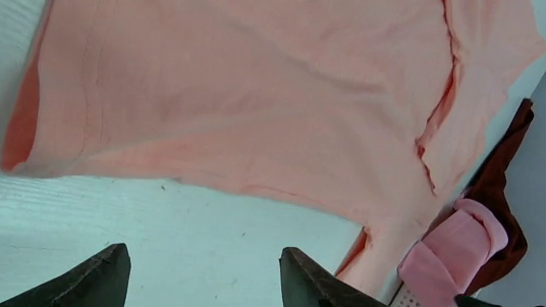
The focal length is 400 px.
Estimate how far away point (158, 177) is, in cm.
21.5
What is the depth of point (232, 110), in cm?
23.1
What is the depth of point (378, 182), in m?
0.42
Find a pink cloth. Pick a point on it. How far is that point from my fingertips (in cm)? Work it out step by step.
Where the fingertips would meet: at (203, 255), depth ~ 14.9 cm
Pink cloth: at (443, 262), depth ~ 63.3 cm
Forward = object depth - fingertip depth = 63.3 - 14.9 = 48.4 cm
Right of the fingertips ~ 36.6 cm
Down from the fingertips ~ 6.7 cm
Straight-line distance = sqrt(forward**2 + right**2 + down**2) = sqrt(48.4**2 + 36.6**2 + 6.7**2) = 61.0 cm
